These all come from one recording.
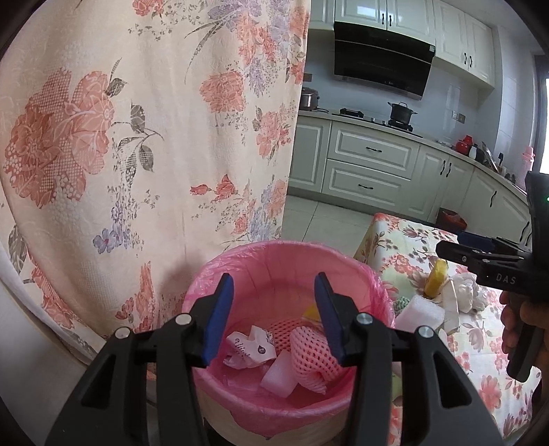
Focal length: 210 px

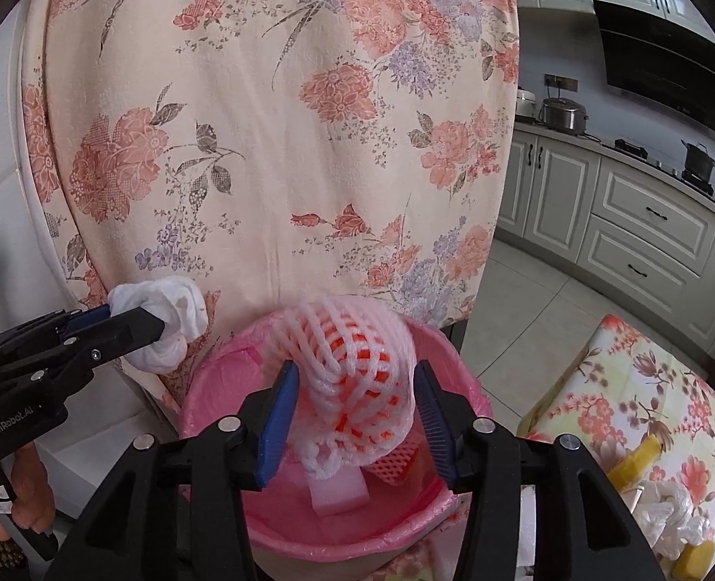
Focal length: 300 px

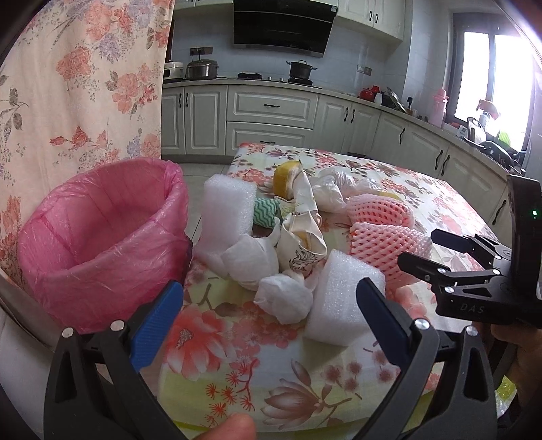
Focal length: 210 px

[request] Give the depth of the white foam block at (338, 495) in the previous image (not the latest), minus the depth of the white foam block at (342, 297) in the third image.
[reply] 0.128 metres
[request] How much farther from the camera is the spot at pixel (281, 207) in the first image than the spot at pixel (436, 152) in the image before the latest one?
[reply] 0.292 metres
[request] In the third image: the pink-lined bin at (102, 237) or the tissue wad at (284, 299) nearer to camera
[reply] the tissue wad
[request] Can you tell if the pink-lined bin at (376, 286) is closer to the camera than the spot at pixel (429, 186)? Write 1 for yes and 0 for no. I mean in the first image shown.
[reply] 1
